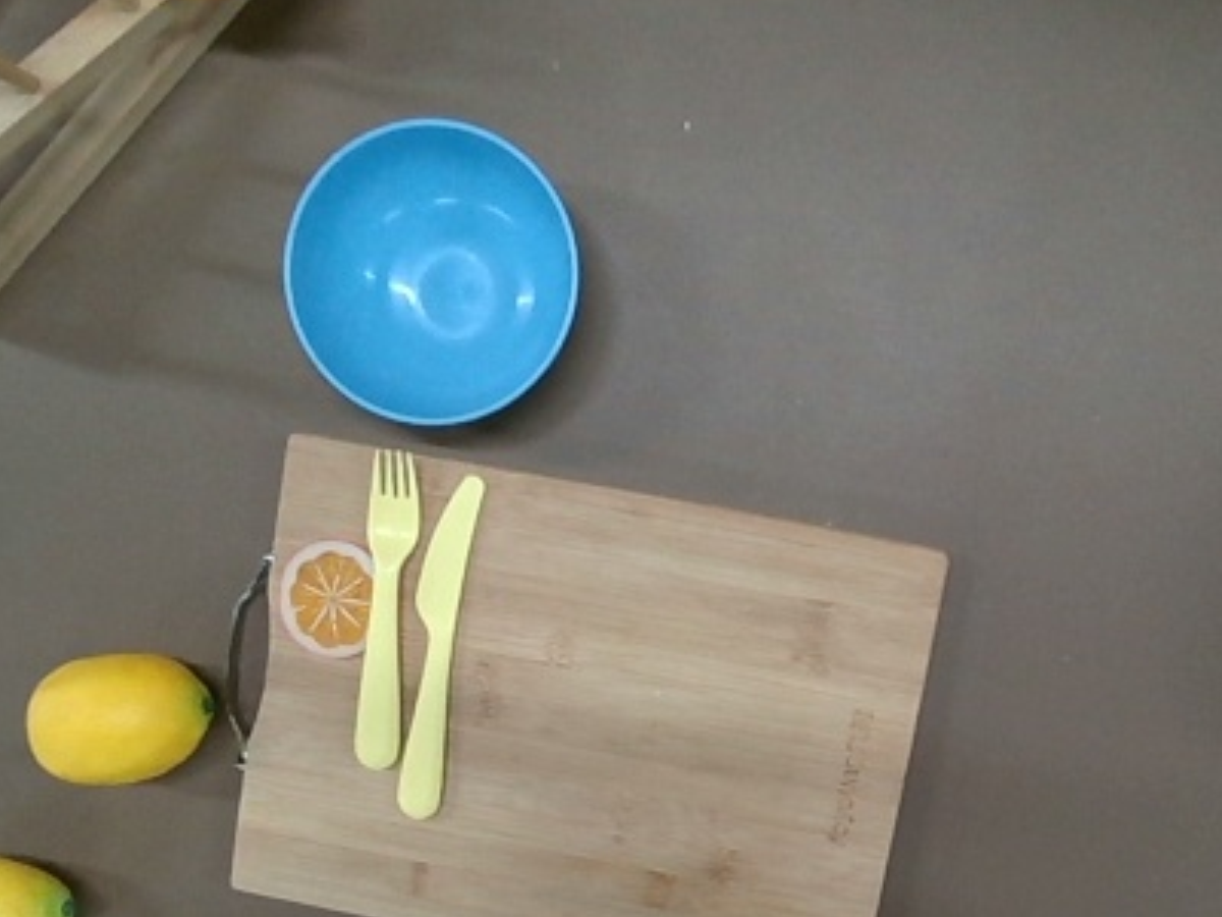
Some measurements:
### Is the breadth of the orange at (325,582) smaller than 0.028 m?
No

